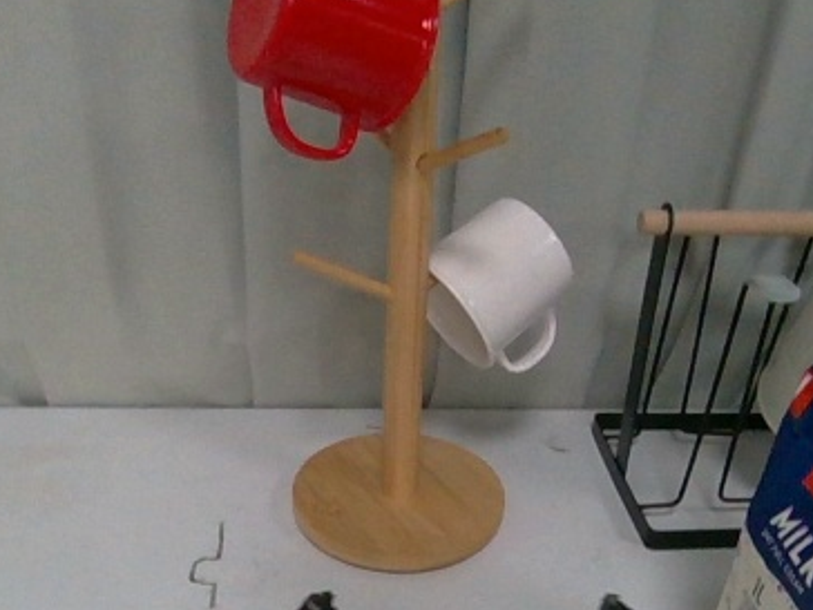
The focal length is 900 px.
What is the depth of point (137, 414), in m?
0.633
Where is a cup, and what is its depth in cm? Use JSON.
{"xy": [503, 271], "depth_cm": 46.6}
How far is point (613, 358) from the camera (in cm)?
61.1
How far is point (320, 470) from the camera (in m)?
0.550
